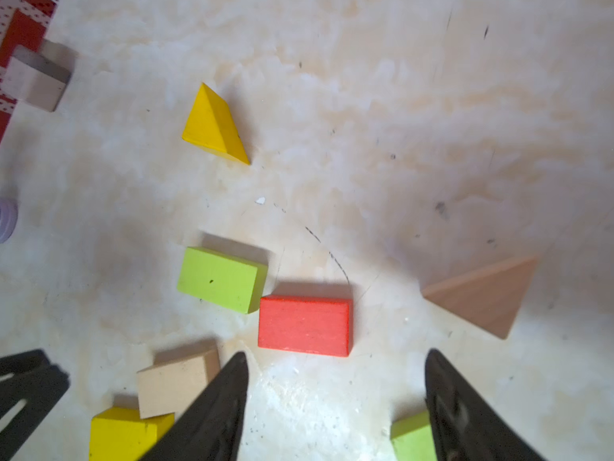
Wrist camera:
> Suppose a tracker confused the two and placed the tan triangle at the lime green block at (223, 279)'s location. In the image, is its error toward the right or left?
left
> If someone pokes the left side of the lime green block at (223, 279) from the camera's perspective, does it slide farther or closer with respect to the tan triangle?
closer
